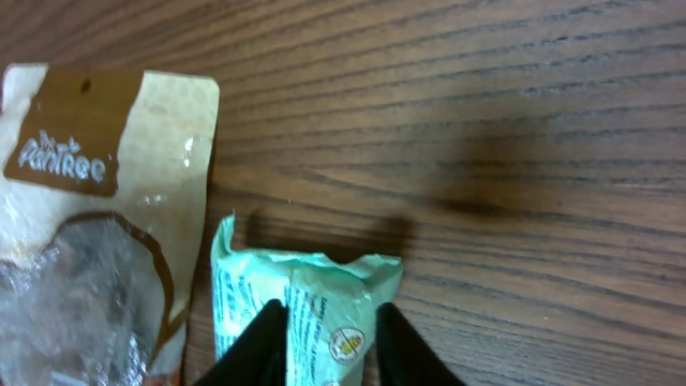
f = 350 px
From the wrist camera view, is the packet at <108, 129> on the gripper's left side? Yep.
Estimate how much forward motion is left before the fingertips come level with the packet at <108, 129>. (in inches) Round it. 4 in.
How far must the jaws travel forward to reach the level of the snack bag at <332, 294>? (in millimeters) 17 mm.
